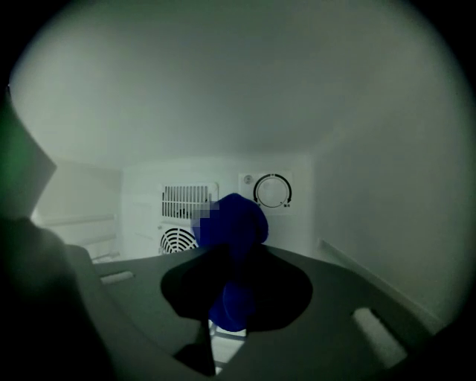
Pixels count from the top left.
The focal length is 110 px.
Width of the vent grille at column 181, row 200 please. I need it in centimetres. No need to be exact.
about 5 cm
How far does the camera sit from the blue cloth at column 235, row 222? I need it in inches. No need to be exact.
about 4 in
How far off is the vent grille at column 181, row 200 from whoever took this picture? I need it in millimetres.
about 148 mm
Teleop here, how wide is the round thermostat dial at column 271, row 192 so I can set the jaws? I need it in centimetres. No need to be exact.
about 4 cm
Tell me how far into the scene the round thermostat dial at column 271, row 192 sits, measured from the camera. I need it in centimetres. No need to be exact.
about 13 cm
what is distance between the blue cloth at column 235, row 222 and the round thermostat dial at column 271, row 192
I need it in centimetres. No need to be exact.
about 6 cm
